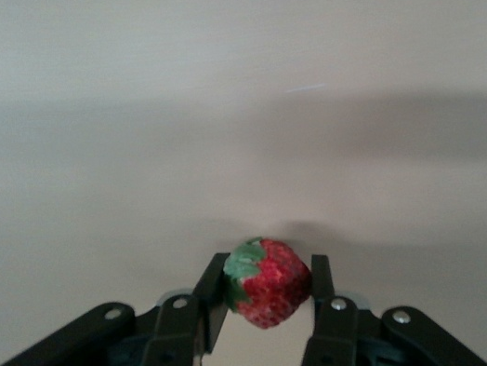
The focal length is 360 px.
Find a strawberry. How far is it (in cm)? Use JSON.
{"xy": [266, 283], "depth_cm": 13.6}
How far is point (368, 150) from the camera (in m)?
0.159
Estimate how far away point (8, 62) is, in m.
0.173
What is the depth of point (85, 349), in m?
0.095
